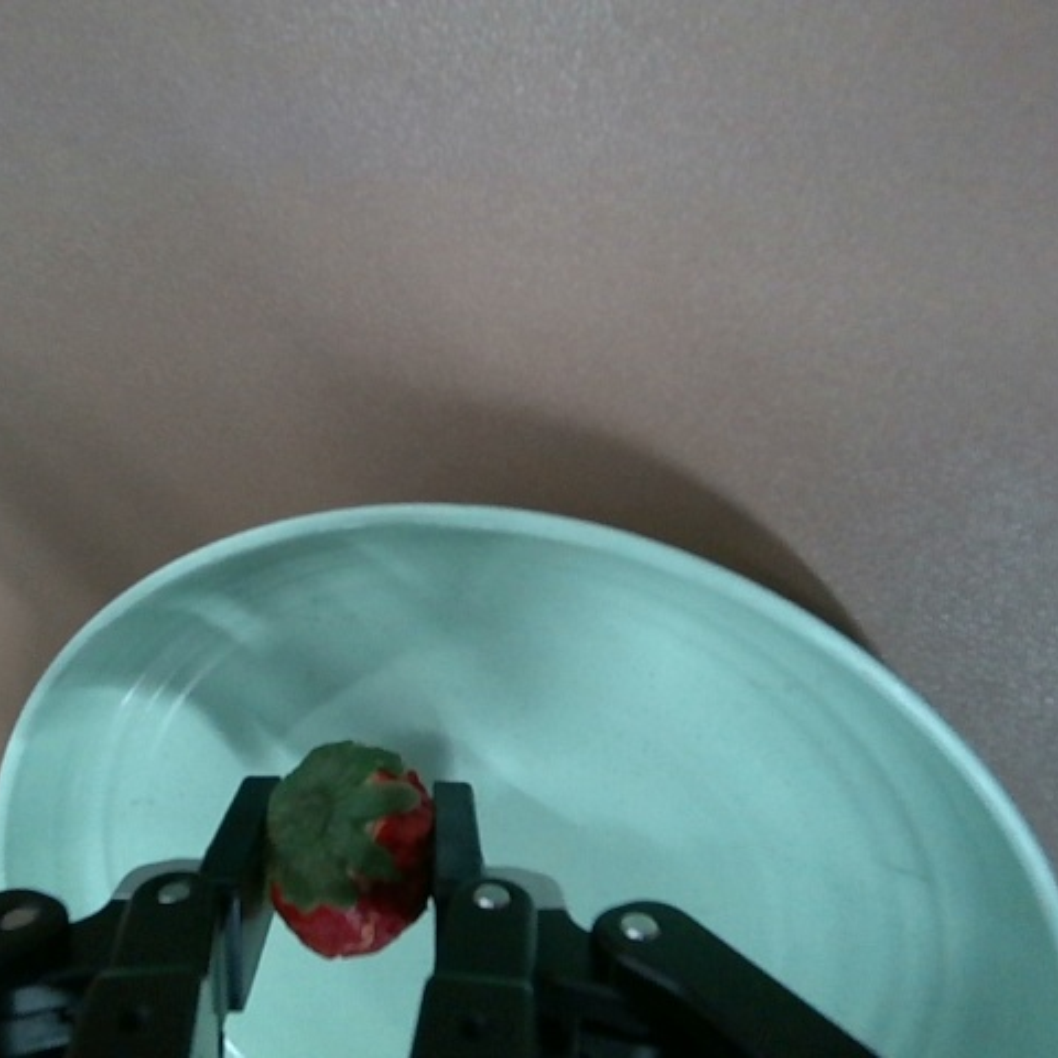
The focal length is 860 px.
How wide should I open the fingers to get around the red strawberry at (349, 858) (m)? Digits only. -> 0.027
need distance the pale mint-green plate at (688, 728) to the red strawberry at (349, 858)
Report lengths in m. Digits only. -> 0.064
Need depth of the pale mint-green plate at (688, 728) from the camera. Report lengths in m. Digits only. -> 0.153
